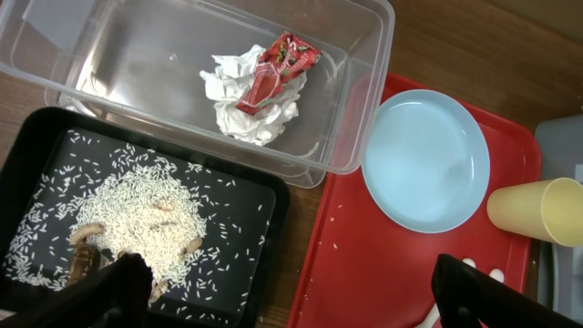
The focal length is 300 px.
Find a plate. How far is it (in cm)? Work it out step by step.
Location: (425, 164)
Endpoints: (408, 227), (449, 96)
Span in pixels = sqrt((449 - 408)^2 + (227 - 96)^2) = 137 px
Real span ≈ 18.5 cm
Depth = focal length * real span / span in pixels = 300 * 18.5 / 137 = 40.5 cm
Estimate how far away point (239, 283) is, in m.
0.331
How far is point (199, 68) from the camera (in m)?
0.352
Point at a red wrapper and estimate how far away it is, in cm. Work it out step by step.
Location: (292, 56)
Endpoints: (259, 59), (284, 85)
Span in pixels = sqrt((284 - 259)^2 + (85 - 59)^2) = 36 px
Real span ≈ 4.1 cm
Depth = focal length * real span / span in pixels = 300 * 4.1 / 36 = 34.2 cm
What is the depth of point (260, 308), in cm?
32.0
